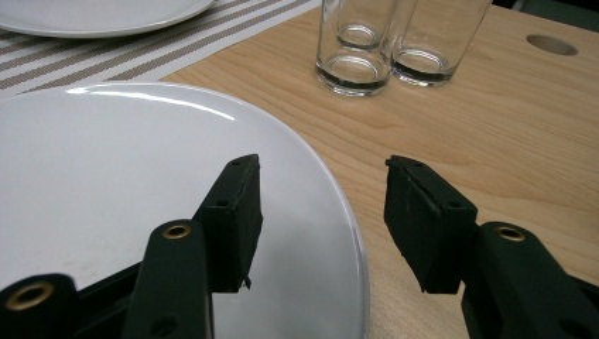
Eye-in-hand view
How much distance separates the camera from pixel (283, 264)?
A) 4.8 inches
B) 8.5 inches
-> A
farther from camera: pixel (485, 116) than pixel (72, 228)?
A) Yes
B) No
-> A
Need depth of pixel (410, 65) from the camera.
A) 4.9 inches
B) 9.2 inches
-> B
Less than 3 inches between the lens and pixel (279, 242)?
A) Yes
B) No
-> B
